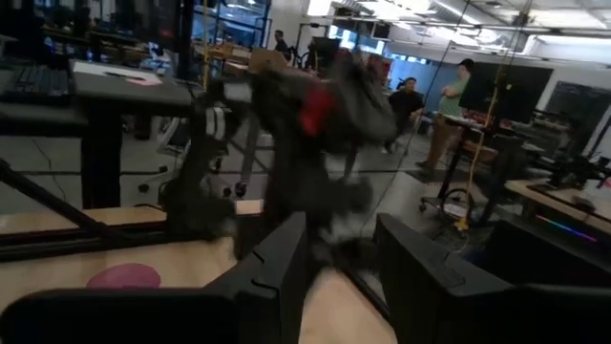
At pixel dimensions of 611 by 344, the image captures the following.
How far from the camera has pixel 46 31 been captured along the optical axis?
9.931 feet

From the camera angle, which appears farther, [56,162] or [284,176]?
[56,162]

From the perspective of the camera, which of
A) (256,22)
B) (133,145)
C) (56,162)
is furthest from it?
(256,22)

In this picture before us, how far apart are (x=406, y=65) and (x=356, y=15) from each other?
4.184 ft

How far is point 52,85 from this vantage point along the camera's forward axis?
99.4cm

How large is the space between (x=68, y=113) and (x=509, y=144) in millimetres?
2967

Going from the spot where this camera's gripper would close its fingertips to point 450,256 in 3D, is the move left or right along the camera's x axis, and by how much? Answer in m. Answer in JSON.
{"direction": "right", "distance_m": 0.022}

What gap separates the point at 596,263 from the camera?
161.8 cm

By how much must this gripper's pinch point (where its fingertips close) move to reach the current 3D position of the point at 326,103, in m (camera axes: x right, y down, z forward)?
(0.004, -0.076, 0.149)

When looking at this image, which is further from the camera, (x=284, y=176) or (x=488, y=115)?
(x=488, y=115)

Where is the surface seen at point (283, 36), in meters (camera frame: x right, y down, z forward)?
(-0.434, -2.377, 5.417)

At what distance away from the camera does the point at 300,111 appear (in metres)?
0.284

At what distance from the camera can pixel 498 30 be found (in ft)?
16.804

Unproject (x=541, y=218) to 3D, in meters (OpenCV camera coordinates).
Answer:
(1.545, 0.297, 2.040)

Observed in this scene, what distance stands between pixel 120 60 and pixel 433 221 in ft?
12.108

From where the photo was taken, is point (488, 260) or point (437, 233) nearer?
point (488, 260)

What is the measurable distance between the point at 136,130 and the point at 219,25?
2.821 m

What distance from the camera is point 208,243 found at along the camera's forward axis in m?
0.798

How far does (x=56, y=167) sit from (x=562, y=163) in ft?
12.777

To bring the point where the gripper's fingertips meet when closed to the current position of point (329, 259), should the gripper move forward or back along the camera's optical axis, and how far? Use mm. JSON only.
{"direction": "forward", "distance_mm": 160}

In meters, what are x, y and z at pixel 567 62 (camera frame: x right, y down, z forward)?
(4.170, -1.778, 4.959)

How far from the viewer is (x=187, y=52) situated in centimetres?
133.6

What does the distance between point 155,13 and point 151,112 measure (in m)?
0.616

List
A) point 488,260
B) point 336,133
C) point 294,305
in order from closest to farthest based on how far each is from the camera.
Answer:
1. point 294,305
2. point 336,133
3. point 488,260

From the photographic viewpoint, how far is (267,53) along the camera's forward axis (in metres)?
2.523

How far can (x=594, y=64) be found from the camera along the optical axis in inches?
186.88

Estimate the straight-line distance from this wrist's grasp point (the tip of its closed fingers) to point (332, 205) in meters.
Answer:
0.147
